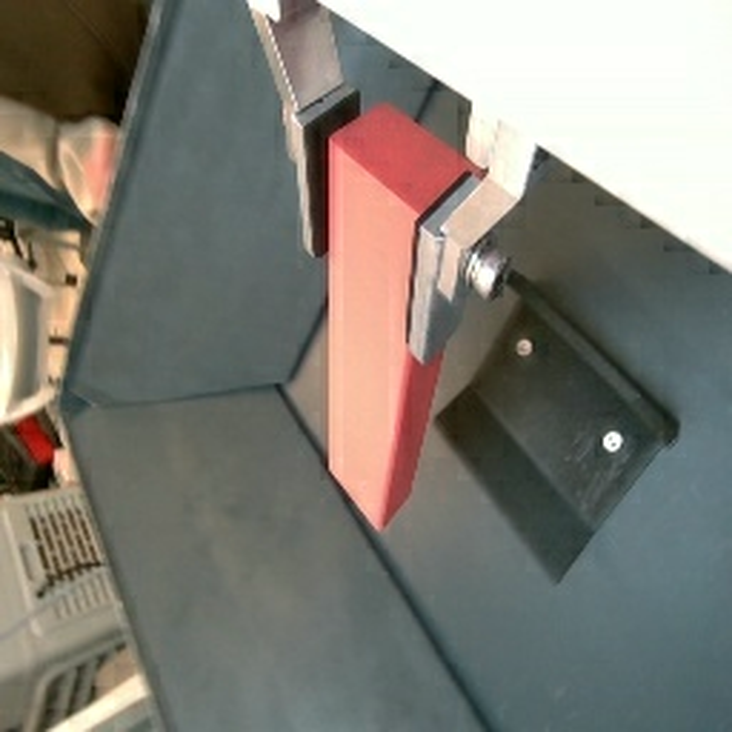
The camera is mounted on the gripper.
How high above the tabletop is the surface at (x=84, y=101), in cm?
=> 10.5
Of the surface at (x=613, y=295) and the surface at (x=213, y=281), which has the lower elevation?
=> surface at (x=613, y=295)
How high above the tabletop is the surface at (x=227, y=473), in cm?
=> 6.1
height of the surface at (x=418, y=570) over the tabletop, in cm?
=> 0.0
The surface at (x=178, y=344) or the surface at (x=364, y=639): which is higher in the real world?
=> surface at (x=178, y=344)
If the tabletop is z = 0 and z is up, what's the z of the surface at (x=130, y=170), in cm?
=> 14.4
